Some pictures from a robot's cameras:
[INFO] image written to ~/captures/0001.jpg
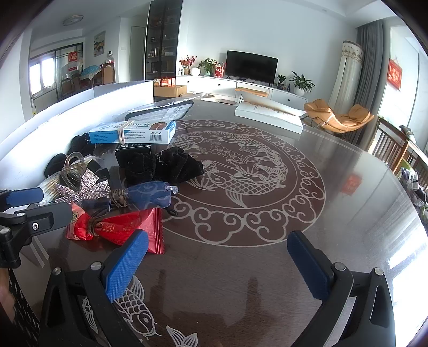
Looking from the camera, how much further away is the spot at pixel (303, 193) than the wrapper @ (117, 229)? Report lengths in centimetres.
10.2 centimetres.
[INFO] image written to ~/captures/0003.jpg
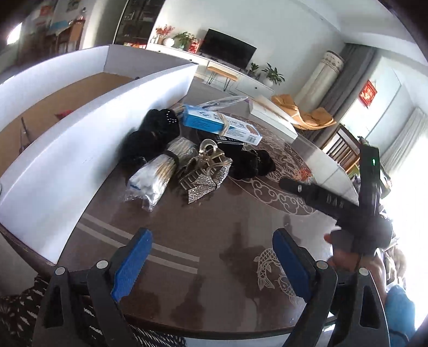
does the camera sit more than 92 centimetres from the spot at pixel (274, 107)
No.
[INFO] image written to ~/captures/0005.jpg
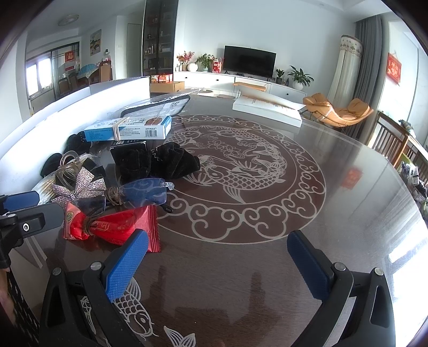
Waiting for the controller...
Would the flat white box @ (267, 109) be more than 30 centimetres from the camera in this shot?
Yes.
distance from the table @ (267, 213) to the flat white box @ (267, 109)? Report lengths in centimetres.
35.6 centimetres.
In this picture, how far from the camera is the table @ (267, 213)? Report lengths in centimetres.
18.4 centimetres.
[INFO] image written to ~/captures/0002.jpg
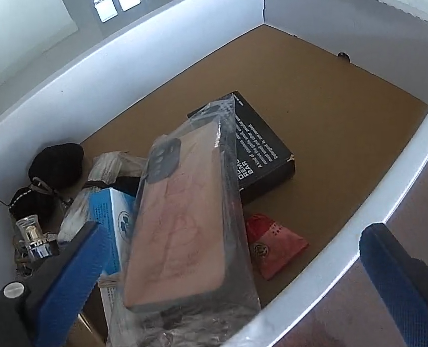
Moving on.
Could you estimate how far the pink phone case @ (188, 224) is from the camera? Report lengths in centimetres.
18.3 centimetres.
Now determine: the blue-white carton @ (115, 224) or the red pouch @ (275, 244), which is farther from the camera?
The red pouch.
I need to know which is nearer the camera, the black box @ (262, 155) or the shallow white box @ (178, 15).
The black box.
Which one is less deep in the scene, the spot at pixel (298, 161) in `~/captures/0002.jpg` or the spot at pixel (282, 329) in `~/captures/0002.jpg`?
The spot at pixel (282, 329) in `~/captures/0002.jpg`.
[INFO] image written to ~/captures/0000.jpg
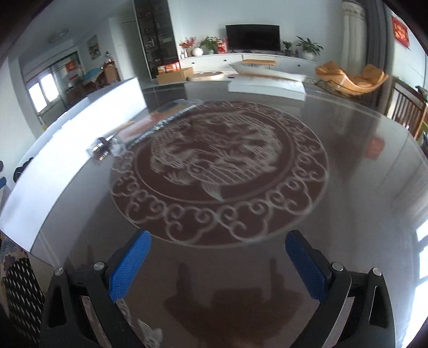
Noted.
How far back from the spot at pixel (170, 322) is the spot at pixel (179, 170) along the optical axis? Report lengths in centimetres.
11.7 centimetres.
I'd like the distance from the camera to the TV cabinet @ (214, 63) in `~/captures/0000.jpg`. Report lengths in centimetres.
238.5 centimetres.
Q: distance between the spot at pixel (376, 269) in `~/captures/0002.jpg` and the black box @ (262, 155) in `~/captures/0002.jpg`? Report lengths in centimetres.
17.5 centimetres.
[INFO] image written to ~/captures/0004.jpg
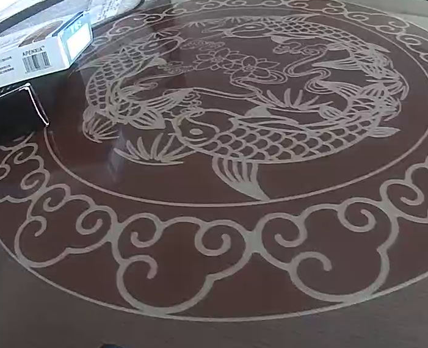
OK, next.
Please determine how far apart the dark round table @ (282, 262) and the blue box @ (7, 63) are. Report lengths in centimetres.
19.3 centimetres.
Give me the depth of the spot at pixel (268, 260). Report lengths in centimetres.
13.5 centimetres.
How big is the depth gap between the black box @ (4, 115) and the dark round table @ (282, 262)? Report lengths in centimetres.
7.8 centimetres.
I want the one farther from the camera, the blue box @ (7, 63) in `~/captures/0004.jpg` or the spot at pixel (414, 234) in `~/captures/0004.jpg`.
The blue box @ (7, 63) in `~/captures/0004.jpg`.
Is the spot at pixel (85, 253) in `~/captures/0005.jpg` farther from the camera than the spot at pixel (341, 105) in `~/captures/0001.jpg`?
No.
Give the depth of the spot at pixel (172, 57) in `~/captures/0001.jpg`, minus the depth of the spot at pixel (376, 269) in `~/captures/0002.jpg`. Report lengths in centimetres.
242.0 centimetres.
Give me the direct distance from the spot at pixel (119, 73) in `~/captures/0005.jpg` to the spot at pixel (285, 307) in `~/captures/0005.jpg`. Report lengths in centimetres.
508.3 centimetres.
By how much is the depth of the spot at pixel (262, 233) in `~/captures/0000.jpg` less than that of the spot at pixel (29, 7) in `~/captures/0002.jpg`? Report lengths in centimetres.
122.3 centimetres.
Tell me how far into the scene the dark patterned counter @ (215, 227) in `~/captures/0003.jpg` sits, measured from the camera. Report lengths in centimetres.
19.9 centimetres.
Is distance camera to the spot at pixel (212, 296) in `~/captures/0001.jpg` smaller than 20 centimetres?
Yes.
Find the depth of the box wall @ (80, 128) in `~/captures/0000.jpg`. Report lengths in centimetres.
24.7 centimetres.
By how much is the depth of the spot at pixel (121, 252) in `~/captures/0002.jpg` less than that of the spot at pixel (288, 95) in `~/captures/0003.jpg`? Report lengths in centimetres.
206.2 centimetres.
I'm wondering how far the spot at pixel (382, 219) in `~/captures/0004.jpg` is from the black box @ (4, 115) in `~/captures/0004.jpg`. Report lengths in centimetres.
22.2 centimetres.
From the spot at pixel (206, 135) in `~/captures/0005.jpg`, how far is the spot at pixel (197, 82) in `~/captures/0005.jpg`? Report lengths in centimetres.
299.2 centimetres.
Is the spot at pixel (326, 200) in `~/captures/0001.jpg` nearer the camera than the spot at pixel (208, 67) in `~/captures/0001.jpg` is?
Yes.
